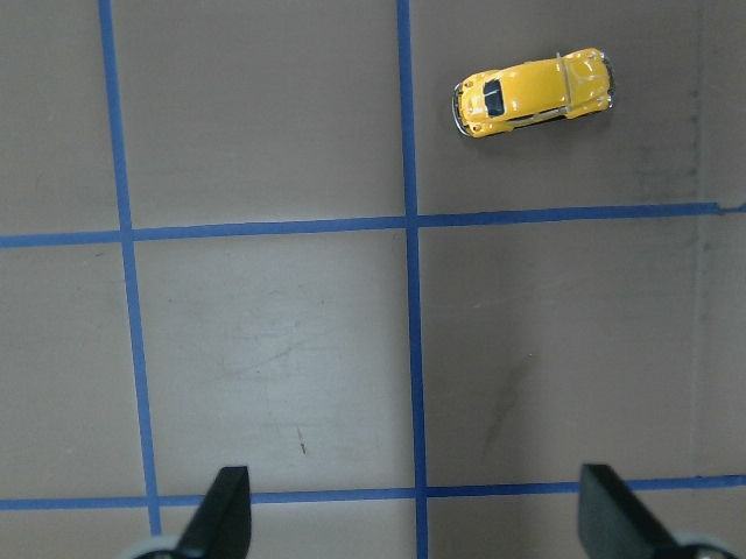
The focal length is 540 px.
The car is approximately 45 millimetres in width.
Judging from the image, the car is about 122 millimetres long.
